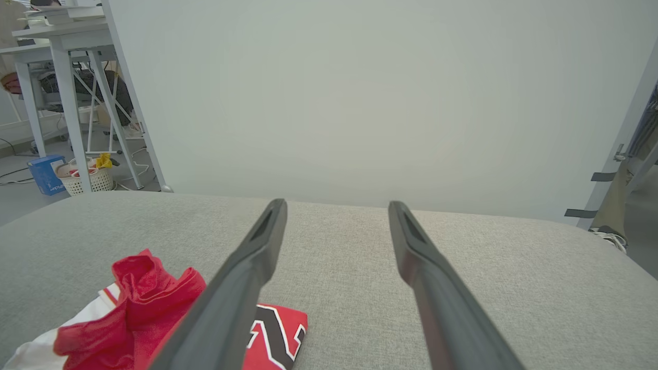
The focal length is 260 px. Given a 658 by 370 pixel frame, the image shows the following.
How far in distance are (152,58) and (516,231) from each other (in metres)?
0.908

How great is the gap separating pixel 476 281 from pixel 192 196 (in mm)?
516

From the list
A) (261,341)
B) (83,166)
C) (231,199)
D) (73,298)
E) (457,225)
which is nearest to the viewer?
(261,341)

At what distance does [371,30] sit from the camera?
51.6cm

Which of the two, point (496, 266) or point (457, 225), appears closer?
point (496, 266)

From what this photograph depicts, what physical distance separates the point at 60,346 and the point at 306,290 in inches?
7.91

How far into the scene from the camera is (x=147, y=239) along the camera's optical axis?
376 mm

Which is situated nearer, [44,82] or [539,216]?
[539,216]

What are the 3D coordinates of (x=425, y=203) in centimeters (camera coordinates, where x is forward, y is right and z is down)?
(64.3, 24.0, 4.5)

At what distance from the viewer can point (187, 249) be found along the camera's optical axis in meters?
0.351

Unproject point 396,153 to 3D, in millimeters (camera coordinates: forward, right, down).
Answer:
(608, 159, -76)

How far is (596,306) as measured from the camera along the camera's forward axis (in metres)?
0.259

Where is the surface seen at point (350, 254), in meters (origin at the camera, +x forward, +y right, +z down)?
(0.336, 0.027, 0.091)

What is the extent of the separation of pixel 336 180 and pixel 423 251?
600 mm

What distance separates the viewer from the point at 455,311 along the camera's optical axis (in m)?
0.063

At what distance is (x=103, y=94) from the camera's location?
1.255 m

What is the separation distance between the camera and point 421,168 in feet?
1.998

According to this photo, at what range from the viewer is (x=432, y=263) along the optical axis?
7.7 centimetres

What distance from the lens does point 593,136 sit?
496 millimetres

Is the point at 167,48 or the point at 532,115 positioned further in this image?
the point at 167,48

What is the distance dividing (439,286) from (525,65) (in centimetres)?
59.0

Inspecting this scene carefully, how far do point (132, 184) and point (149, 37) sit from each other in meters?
1.149

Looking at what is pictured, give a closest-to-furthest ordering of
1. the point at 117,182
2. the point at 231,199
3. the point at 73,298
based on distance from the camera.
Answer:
the point at 73,298, the point at 231,199, the point at 117,182
